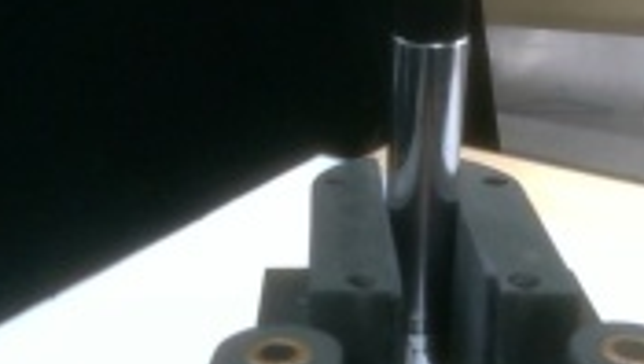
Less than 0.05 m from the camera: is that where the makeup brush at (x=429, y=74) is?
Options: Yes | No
No
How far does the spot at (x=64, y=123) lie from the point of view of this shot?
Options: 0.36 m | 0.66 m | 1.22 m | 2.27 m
1.22 m
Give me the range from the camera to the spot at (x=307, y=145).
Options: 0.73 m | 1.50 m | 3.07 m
1.50 m
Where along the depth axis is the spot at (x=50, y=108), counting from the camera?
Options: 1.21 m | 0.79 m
1.21 m
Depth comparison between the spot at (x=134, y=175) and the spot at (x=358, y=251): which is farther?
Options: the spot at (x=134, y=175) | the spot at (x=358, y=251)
the spot at (x=134, y=175)
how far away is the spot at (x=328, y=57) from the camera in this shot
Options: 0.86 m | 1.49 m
1.49 m
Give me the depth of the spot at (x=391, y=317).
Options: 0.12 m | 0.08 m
0.08 m
